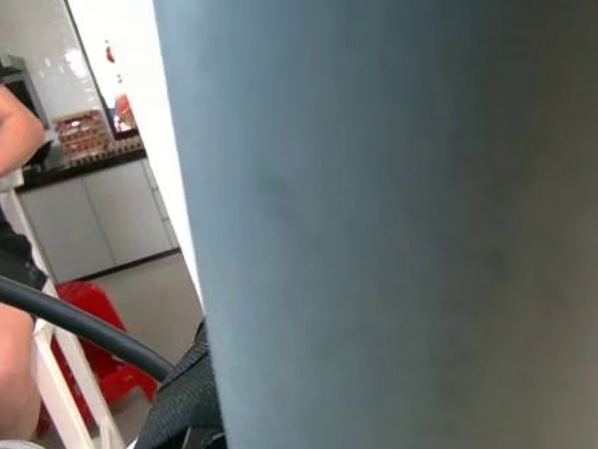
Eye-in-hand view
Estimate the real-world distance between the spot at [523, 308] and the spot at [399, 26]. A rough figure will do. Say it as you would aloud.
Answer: One inch
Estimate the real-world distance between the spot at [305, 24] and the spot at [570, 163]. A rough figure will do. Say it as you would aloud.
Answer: One inch
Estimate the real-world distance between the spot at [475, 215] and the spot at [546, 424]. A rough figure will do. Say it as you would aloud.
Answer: One inch
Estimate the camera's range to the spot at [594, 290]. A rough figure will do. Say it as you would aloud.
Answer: Two inches
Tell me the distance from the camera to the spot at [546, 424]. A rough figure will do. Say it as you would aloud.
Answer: Two inches
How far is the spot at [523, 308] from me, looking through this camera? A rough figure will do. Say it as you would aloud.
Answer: Two inches
